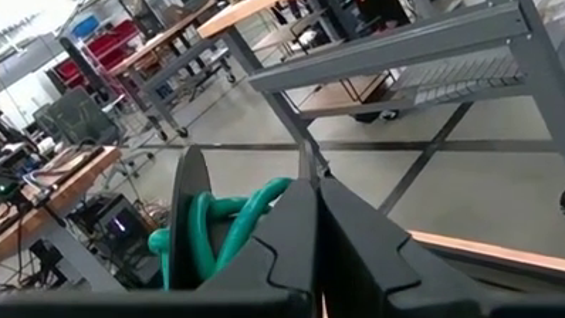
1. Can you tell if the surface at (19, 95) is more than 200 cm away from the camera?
yep
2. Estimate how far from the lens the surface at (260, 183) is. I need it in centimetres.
about 281.1 cm
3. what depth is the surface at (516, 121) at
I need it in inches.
about 73.6 in
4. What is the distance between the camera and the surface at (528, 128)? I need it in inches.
about 70.5 in
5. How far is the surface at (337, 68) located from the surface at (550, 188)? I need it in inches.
about 31.0 in
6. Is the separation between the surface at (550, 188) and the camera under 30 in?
nope
